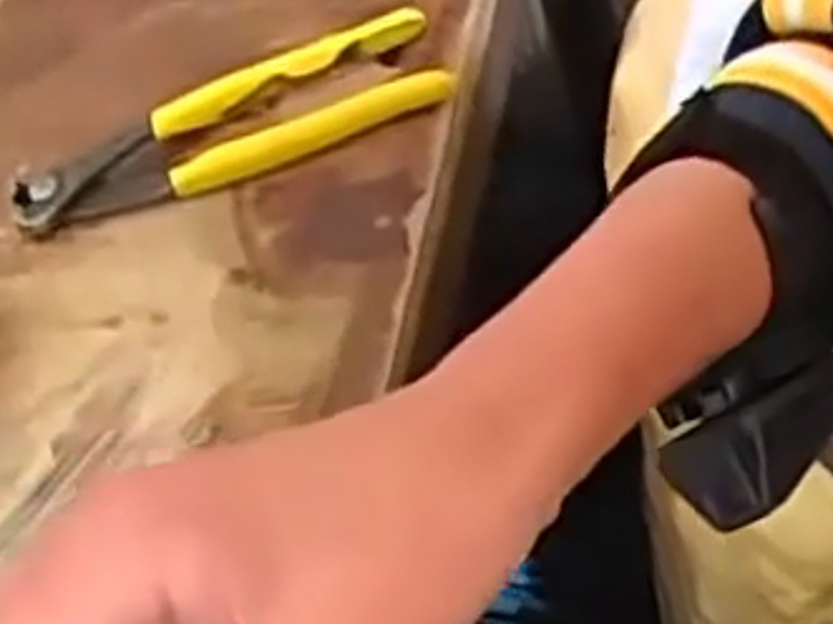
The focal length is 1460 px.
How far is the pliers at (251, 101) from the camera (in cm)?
54.7
